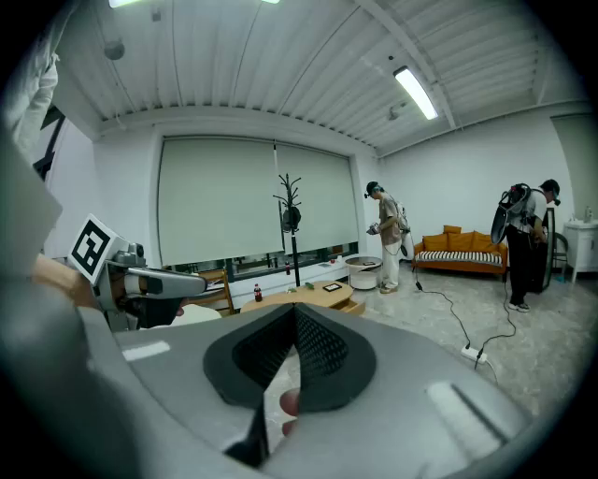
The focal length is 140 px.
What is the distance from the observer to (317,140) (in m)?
2.306

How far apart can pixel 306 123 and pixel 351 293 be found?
2634 millimetres

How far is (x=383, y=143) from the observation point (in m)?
2.788

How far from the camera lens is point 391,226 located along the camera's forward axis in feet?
5.557

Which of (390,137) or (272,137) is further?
(390,137)

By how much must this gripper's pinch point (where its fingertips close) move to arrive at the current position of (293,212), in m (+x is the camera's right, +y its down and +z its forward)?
(0.000, -0.281, 1.596)

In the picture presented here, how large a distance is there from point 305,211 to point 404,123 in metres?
2.670

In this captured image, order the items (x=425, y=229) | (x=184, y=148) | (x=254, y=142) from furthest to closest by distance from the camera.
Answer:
1. (x=425, y=229)
2. (x=254, y=142)
3. (x=184, y=148)

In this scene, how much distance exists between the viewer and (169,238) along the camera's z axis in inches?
58.57

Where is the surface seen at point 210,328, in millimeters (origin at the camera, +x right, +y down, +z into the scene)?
(-47, 55, 64)

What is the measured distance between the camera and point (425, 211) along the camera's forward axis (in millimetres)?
2408

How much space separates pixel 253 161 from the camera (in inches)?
78.99

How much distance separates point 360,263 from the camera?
6.602 feet

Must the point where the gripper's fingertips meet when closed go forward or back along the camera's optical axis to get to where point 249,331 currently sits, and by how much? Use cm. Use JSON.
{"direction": "back", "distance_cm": 4.2}

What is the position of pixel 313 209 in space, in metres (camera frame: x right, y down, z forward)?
(0.332, -0.394, 2.438)

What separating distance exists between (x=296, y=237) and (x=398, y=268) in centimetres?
162.4

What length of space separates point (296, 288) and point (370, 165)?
128.49 inches

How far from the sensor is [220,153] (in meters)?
1.789

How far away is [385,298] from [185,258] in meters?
2.716

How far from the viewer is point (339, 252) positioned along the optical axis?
10.169 feet

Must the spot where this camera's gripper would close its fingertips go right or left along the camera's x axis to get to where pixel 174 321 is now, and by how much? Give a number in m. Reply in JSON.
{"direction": "left", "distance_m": 0.998}

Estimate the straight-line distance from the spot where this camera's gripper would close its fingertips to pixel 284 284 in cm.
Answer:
195.9

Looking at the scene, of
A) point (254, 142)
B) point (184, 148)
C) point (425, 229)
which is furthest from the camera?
point (425, 229)

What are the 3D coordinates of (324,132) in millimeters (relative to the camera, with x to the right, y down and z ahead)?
(564, -1845, 2299)

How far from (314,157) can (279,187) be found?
0.987m

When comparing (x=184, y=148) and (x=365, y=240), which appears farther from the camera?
(x=365, y=240)
